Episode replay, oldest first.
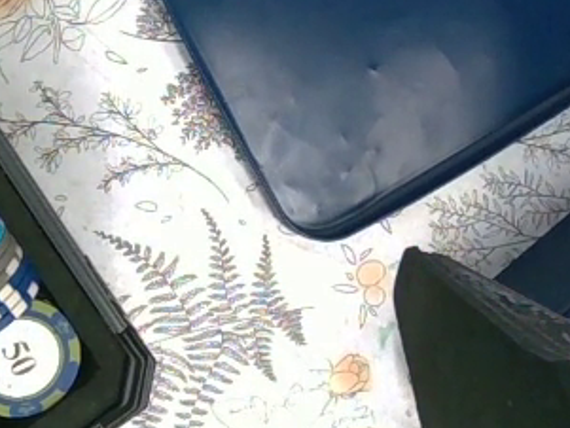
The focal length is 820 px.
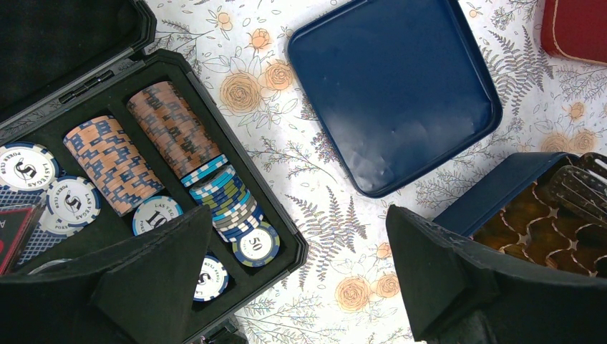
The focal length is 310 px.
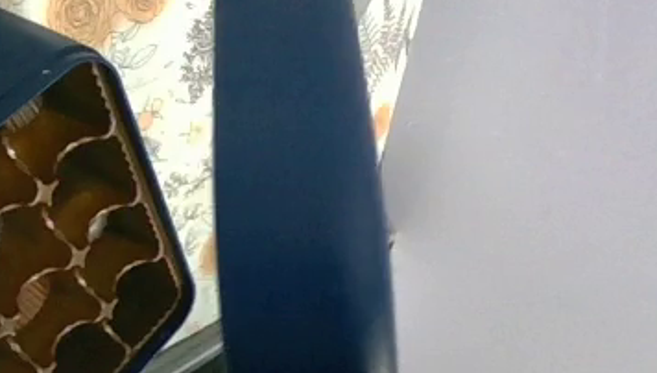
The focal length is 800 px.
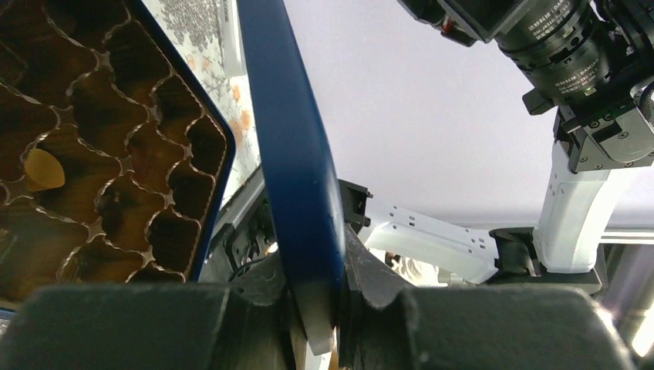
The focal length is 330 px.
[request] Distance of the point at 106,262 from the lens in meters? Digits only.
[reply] 0.206
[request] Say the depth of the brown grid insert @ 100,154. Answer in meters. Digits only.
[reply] 0.192
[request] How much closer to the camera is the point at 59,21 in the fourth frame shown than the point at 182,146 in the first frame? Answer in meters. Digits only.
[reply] 0.137
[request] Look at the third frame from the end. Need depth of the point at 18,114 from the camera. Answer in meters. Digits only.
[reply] 0.221
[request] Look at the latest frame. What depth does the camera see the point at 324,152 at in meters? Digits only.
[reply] 0.064
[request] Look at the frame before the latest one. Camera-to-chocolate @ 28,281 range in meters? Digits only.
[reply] 0.347
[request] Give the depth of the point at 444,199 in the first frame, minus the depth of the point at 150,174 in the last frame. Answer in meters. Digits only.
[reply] 0.119
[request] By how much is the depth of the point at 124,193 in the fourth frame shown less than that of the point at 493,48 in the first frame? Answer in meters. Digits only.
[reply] 0.138
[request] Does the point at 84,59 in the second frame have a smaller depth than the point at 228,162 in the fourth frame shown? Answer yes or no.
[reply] yes
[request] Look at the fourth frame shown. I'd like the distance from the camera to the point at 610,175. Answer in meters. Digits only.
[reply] 0.311
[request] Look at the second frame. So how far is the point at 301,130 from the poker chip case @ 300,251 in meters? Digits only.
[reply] 0.118
